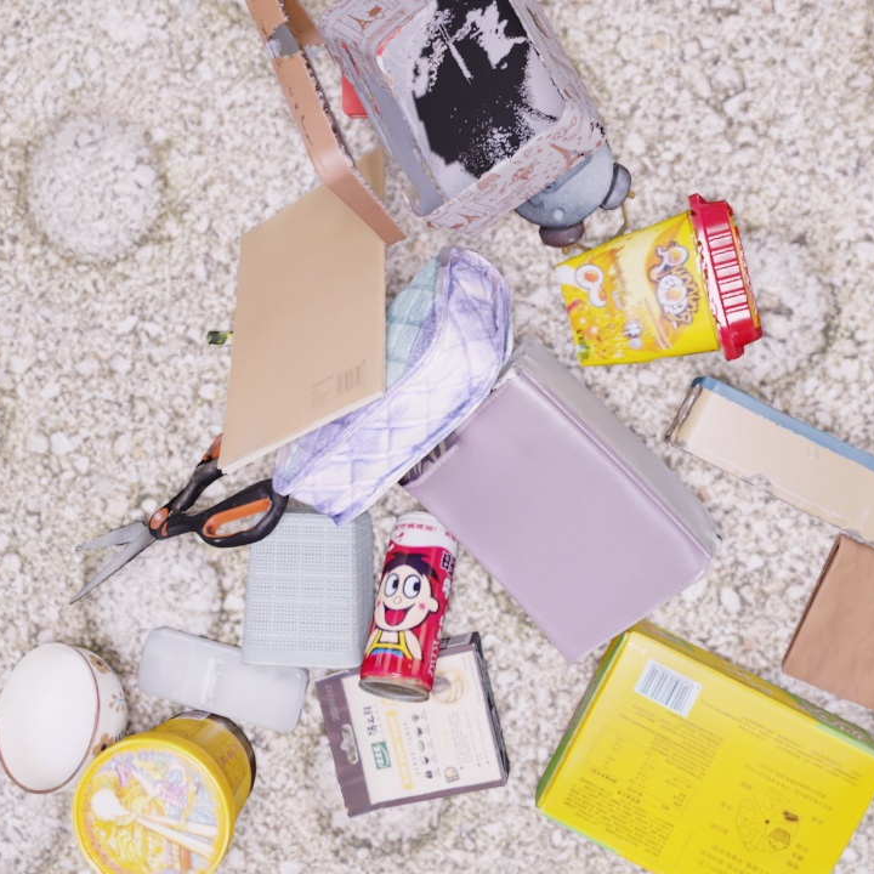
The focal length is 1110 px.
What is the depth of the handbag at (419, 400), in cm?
77.7
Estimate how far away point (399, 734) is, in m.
0.833
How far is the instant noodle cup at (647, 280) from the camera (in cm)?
79.5
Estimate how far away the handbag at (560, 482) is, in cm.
80.5
